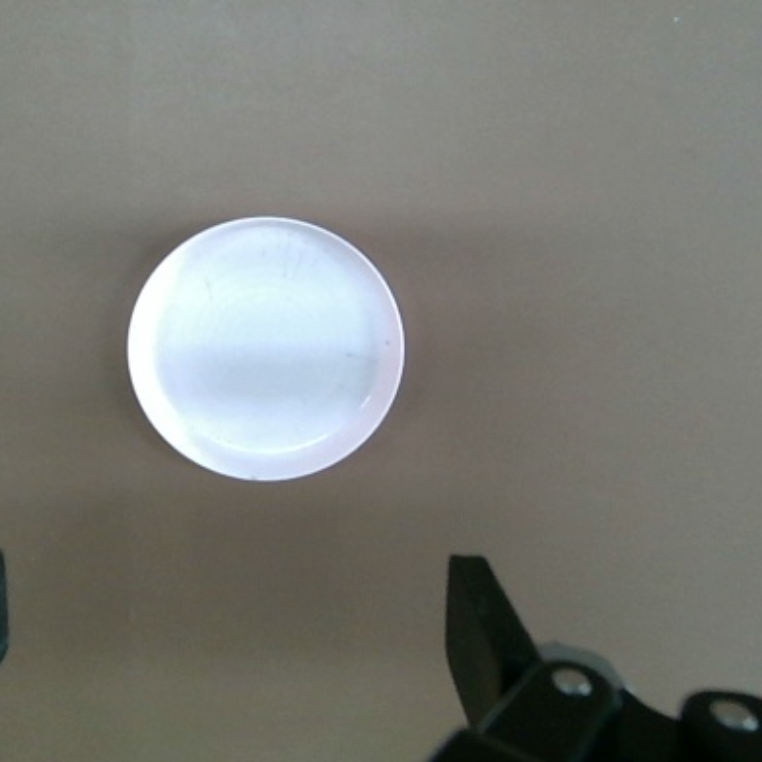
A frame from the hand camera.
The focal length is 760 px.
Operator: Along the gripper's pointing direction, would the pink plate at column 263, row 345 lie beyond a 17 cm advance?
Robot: Yes.
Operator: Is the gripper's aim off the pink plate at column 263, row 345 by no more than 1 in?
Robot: Yes.
